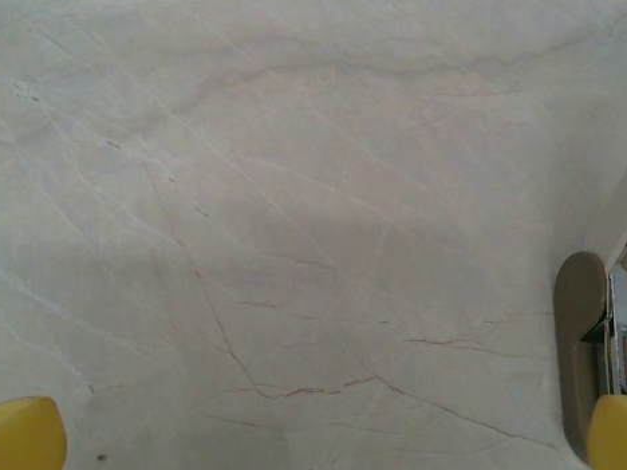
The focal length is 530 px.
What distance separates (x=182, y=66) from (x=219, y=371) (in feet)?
0.365

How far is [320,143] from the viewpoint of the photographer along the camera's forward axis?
18.9cm

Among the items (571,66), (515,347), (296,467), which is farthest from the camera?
(571,66)

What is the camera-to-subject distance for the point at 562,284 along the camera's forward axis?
0.174 meters

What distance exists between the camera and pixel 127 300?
0.524 ft

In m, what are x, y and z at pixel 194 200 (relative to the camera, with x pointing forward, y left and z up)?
(0.175, 0.039, 0.012)

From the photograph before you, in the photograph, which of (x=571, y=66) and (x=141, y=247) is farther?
(x=571, y=66)

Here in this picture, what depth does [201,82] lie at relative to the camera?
19.2 cm

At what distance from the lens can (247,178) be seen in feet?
0.592

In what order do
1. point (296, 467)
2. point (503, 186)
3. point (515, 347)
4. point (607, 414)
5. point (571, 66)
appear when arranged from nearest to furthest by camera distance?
point (607, 414), point (296, 467), point (515, 347), point (503, 186), point (571, 66)

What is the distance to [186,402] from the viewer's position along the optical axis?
15.1cm

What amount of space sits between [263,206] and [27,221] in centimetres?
7.4

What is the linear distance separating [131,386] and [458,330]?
0.102 meters

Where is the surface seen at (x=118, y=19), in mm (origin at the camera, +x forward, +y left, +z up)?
(198, 74, 82)

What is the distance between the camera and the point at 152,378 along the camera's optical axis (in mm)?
153

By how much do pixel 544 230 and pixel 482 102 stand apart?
0.057 m

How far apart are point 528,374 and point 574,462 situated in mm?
29

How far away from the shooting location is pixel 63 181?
0.171m

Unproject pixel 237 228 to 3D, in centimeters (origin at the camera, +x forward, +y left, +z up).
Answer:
(17.3, 2.5, 0.2)

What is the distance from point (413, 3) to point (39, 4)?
0.148 metres

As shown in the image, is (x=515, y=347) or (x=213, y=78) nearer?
(x=515, y=347)

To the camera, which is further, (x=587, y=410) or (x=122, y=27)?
(x=122, y=27)

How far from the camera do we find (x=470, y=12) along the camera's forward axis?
0.224 meters
